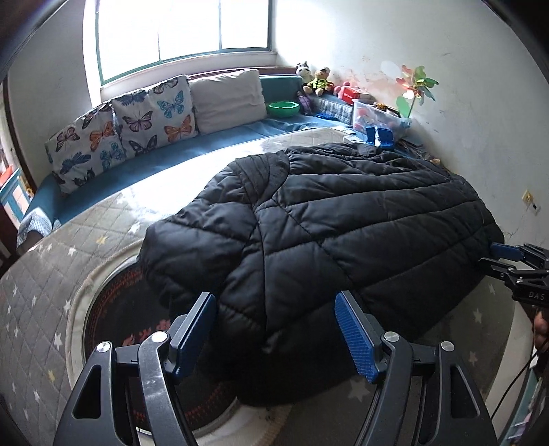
Please report the distance between the lens and the spot at pixel (335, 285). In millimetres, please. Return JSON. Answer: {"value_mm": 150}
Say the depth of the spot at pixel (317, 135). In millimetres, please. Return JSON. Answer: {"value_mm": 694}
Find the distance between the spot at pixel (355, 408) and the camera. In millimetres, please. Return JSON. Answer: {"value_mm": 151}
For this image, determine the depth of the spot at pixel (146, 312). In millimetres, please. Return JSON. Answer: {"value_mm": 224}
From the camera's point of view, which is nearer: the spot at pixel (110, 321) or the spot at pixel (193, 231)? Return JSON. Answer: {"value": "spot at pixel (193, 231)"}
Give me the range from the camera to the spot at pixel (355, 150). In millimetres, please. Return JSON. Answer: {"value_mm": 353}
Next, the distance between the spot at pixel (355, 150) and the spot at pixel (193, 231). In millimetres, please. Return JSON. Answer: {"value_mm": 328}
